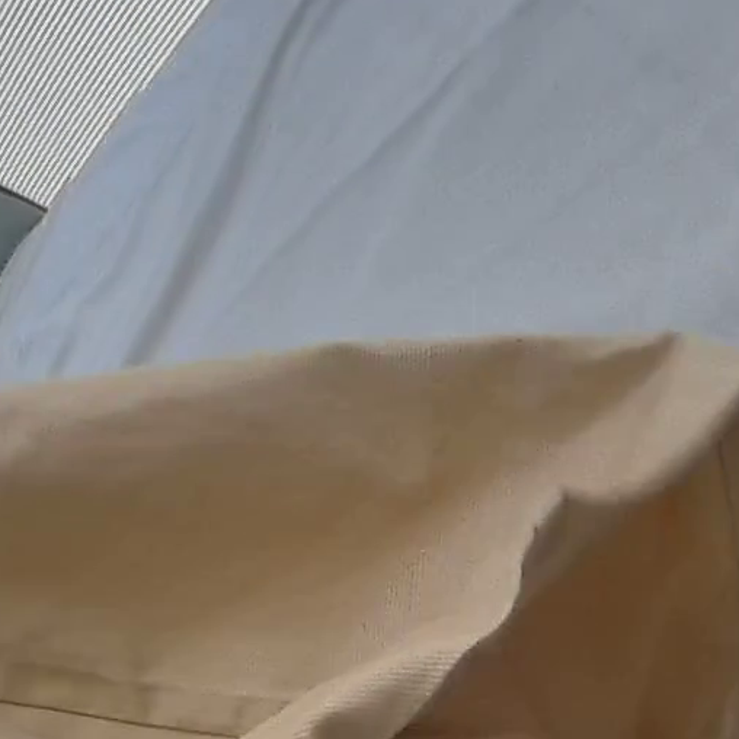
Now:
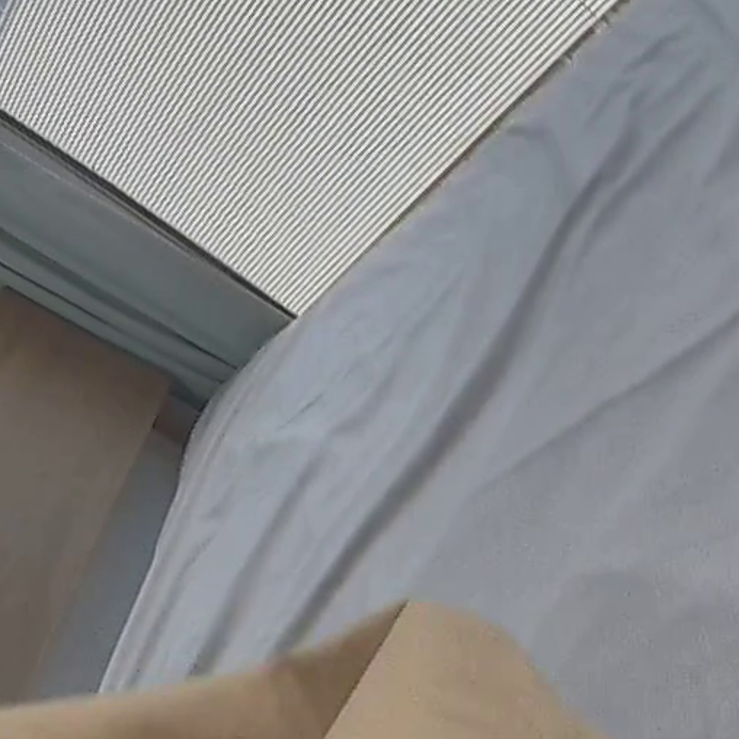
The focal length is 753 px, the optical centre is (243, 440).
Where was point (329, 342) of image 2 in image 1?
[79, 221]
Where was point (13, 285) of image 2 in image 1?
out of view
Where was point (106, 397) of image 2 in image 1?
out of view
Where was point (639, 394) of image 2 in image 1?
[358, 183]
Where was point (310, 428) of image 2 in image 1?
[64, 309]
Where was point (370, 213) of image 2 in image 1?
[108, 89]
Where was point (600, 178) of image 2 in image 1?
out of view
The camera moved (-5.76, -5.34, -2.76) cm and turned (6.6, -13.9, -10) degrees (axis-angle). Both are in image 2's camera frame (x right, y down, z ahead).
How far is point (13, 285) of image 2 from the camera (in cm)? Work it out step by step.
In image 1: out of view, so can't triangulate
Depth ≈ 140.4 cm
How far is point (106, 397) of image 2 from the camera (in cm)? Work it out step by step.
In image 1: out of view, so can't triangulate
Depth ≈ 141.1 cm
